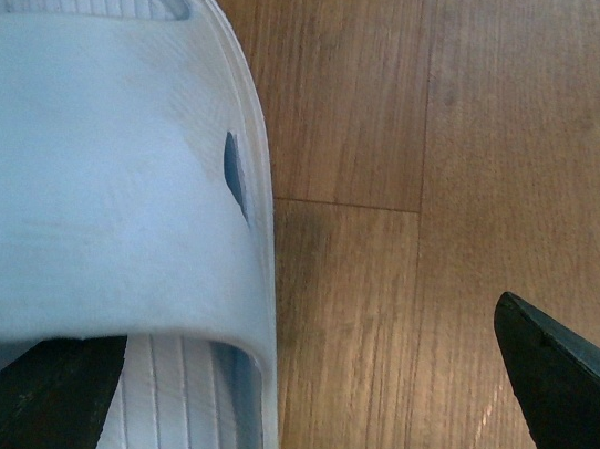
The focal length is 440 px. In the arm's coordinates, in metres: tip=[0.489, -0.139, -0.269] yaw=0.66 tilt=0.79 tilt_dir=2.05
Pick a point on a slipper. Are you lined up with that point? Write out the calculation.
Slipper: pixel (97, 188)
Spot straight below the gripper: (270, 306)
Gap right in the picture ≈ -0.044 m
Gap up in the picture ≈ 0.018 m
Picture right, in the arm's axes = (cos(yaw), sin(yaw)) = (cos(0.66), sin(0.66)) = (0.790, 0.613)
Picture up, in the arm's axes = (-sin(yaw), cos(yaw)) = (-0.613, 0.790)
Move = gap right × picture right + gap up × picture up = -0.044 × (0.790, 0.613) + 0.018 × (-0.613, 0.790) = (-0.046, -0.013) m
Goal = tip + move = (0.489, -0.139) + (-0.046, -0.013) = (0.443, -0.152) m
Length of the move = √((-0.046)² + (-0.013)²) = 0.048 m
Lined up (within 0.02 m)? 0.048 ≥ 0.02, so no
